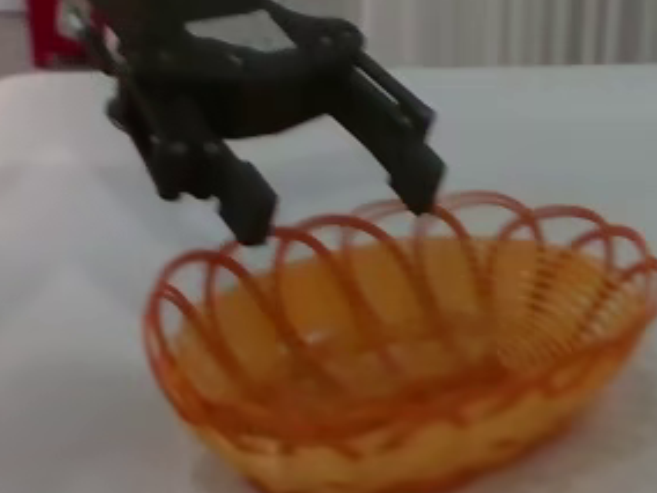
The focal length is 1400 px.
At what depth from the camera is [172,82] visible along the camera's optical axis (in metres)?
0.447

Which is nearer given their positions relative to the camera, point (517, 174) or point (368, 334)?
point (368, 334)

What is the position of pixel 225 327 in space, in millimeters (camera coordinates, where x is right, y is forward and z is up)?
(-35, 474, -27)

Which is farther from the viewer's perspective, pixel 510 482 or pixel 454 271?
pixel 454 271

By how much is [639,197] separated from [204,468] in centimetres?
28.3

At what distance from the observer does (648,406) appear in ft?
1.496

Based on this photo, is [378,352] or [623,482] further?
[378,352]

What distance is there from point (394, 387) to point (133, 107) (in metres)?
0.125

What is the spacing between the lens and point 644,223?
1.976 feet

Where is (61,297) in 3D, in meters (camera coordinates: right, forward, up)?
(-0.101, 0.542, -0.020)

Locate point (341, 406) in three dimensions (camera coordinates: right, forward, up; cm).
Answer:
(0.4, 45.9, -5.2)

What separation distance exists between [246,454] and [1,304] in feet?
0.600

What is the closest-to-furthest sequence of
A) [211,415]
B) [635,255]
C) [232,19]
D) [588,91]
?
[211,415] < [232,19] < [635,255] < [588,91]

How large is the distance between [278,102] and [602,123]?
0.310 metres

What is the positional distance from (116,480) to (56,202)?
0.233 m

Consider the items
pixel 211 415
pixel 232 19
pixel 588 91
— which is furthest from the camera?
pixel 588 91

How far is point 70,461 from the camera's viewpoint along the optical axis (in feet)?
1.420

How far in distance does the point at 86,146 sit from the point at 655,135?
0.929ft

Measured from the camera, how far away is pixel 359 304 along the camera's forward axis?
1.617ft

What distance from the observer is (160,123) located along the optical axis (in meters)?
0.449

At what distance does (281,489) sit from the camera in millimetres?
398

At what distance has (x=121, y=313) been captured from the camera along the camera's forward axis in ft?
1.732

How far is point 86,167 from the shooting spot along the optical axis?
67.0cm
